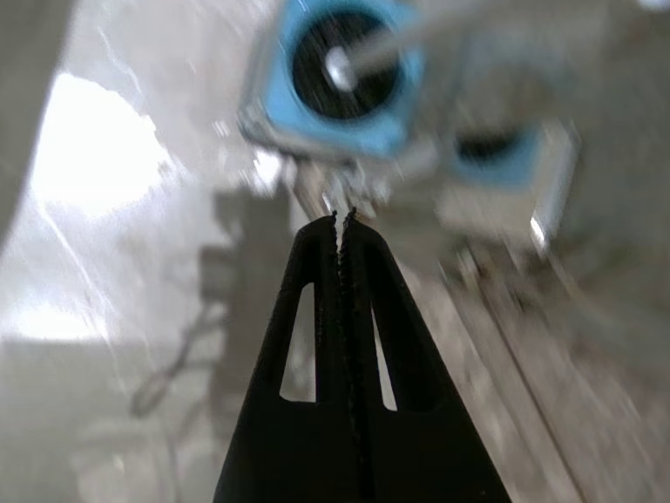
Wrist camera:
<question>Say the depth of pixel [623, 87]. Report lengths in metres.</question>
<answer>0.635 metres from the camera.</answer>
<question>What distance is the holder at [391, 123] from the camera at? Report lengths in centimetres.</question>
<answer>Estimated at 39.1 centimetres.</answer>
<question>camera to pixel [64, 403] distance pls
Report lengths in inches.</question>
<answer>Pixel [64, 403] sits about 20.1 inches away.</answer>
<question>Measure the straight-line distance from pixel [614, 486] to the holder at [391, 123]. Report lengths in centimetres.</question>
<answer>I'd say 57.4 centimetres.</answer>
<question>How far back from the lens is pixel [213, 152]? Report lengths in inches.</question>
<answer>The depth is 20.7 inches.</answer>
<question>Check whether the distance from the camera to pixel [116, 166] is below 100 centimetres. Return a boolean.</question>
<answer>True</answer>
